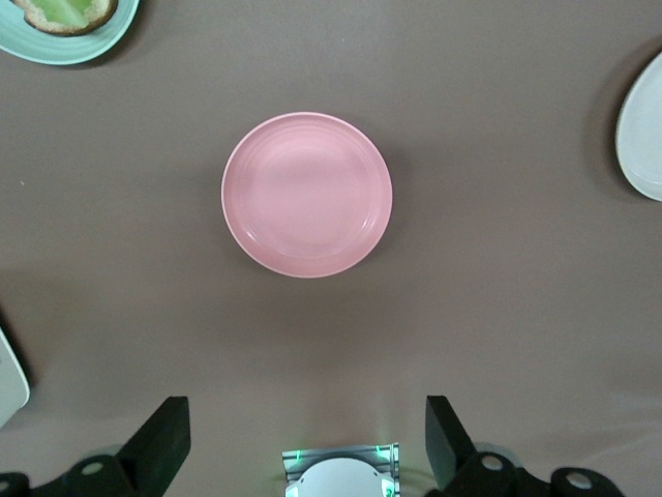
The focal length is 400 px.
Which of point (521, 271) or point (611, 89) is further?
point (521, 271)

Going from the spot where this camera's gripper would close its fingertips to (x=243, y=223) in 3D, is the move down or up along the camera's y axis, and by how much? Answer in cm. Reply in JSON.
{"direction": "up", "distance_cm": 9.9}

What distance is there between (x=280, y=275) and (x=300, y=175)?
137 mm

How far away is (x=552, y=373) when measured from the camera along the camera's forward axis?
0.612 m

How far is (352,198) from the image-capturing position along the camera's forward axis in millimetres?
489

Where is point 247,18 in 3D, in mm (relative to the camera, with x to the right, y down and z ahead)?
(-90, -243, 411)

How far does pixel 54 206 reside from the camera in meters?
0.481

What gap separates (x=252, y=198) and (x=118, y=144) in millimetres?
162

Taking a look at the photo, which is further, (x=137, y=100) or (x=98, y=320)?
(x=98, y=320)

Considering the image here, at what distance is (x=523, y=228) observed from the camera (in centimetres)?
51.5

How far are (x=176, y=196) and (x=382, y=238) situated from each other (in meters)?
0.259

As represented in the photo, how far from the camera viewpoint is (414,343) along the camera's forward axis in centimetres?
58.0

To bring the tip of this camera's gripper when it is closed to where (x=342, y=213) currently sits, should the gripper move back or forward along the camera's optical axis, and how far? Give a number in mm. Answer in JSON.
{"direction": "forward", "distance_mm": 332}

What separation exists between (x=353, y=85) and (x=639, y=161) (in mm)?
350

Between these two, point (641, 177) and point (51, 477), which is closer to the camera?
point (641, 177)

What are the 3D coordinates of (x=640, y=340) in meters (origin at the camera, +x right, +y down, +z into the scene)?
(0.458, 0.130, 0.594)

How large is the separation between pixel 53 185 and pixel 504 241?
561mm

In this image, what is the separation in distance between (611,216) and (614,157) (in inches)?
3.04

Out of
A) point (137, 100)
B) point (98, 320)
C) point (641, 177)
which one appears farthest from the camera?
point (98, 320)

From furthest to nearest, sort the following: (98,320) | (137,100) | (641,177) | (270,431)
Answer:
(270,431), (98,320), (641,177), (137,100)

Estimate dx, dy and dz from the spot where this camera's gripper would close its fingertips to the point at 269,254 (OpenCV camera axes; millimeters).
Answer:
(-71, -61, 340)

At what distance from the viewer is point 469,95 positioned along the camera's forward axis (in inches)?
17.66

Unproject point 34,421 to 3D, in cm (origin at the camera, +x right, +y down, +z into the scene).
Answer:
(-46.1, 26.0, 61.2)

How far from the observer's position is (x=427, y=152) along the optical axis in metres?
0.473

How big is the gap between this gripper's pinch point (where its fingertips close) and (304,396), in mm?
475

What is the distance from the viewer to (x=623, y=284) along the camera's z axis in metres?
0.554

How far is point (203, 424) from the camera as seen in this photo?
62.7 centimetres
